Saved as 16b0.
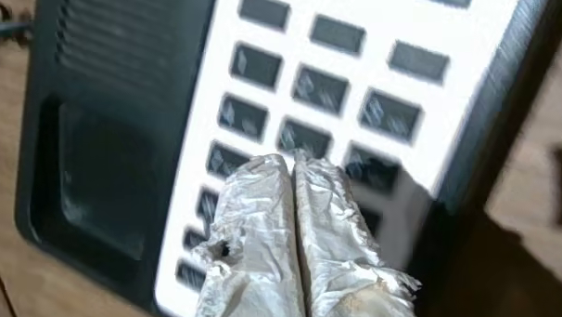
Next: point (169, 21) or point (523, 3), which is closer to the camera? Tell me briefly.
Should be point (523, 3).

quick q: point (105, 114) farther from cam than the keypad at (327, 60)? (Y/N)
Y

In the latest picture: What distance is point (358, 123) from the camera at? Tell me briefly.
Somewhere near 15.6 centimeters.

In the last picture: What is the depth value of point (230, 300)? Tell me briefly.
Somewhere near 8.5 centimeters.

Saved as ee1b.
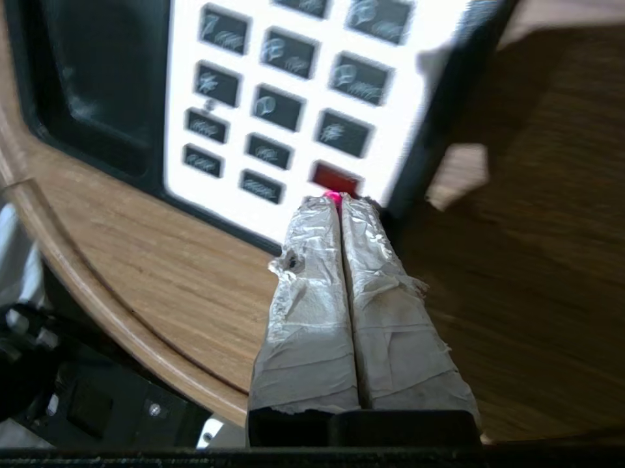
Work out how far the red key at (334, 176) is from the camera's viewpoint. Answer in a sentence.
That's 11.6 centimeters.

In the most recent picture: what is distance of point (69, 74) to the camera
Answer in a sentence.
I'd say 13.8 centimeters.

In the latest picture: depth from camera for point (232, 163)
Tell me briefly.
Looks like 12.6 centimeters.

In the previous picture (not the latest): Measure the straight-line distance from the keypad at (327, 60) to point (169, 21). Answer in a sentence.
It comes to 4.9 centimeters.

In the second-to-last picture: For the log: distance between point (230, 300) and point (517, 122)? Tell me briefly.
Somewhere around 12.1 centimeters.

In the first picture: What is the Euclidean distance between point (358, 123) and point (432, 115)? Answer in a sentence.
I'd say 1.8 centimeters.

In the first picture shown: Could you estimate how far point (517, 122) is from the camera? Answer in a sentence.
I'd estimate 17.5 centimeters.

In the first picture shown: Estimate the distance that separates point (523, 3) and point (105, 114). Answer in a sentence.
I'd say 12.3 centimeters.

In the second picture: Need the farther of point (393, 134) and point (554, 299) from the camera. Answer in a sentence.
Point (554, 299) is further away.

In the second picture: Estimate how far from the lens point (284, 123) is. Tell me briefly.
Approximately 11.3 centimeters.

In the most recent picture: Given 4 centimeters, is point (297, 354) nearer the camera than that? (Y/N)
N

